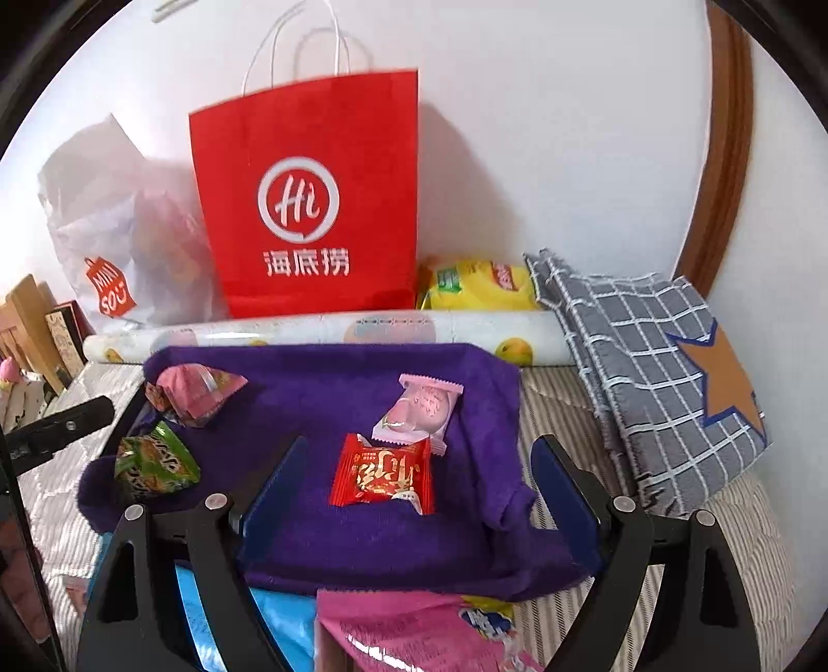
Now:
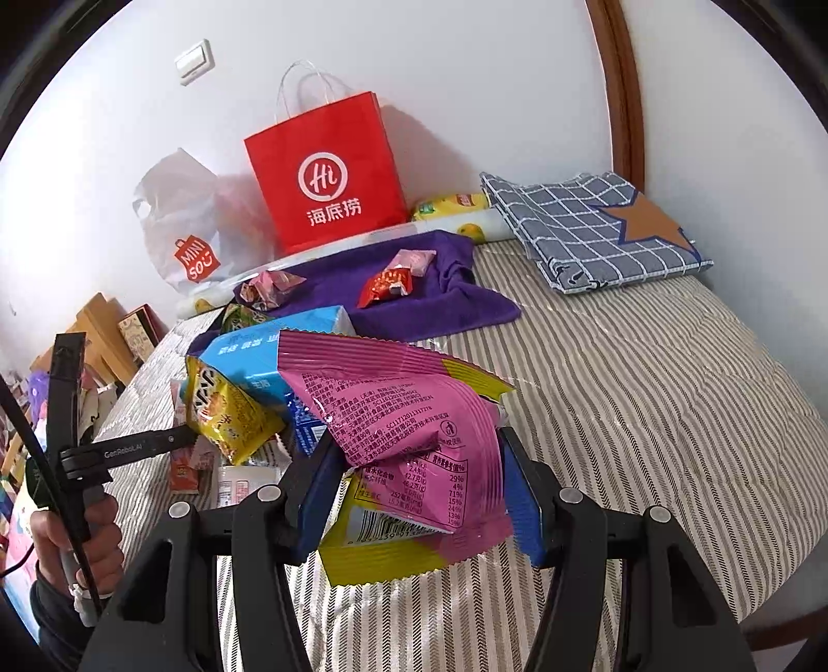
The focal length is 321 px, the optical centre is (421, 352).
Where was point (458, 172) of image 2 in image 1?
[499, 228]
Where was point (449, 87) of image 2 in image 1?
[524, 102]
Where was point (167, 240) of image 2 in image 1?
[75, 254]
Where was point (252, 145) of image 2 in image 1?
[197, 126]
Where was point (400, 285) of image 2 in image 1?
[411, 494]
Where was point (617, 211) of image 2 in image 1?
[696, 353]
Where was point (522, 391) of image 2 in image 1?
out of view
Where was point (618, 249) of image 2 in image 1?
[705, 440]
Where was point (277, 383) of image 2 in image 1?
out of view
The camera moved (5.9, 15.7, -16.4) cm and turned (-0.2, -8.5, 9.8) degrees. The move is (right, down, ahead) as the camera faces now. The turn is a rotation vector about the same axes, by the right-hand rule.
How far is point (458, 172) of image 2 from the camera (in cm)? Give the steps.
In image 1: (499, 228)
Lens distortion: too large to triangulate
Depth by eye ≈ 53.5 cm
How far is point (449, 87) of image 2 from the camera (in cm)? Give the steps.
In image 1: (524, 102)
Lens distortion: too large to triangulate
Depth by eye ≈ 42.0 cm
